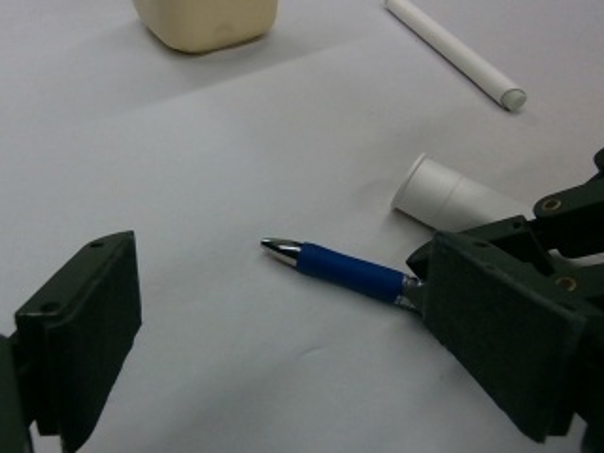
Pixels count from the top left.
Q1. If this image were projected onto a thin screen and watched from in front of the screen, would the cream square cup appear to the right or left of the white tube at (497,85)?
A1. Left

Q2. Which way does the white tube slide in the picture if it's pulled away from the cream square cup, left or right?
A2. Right

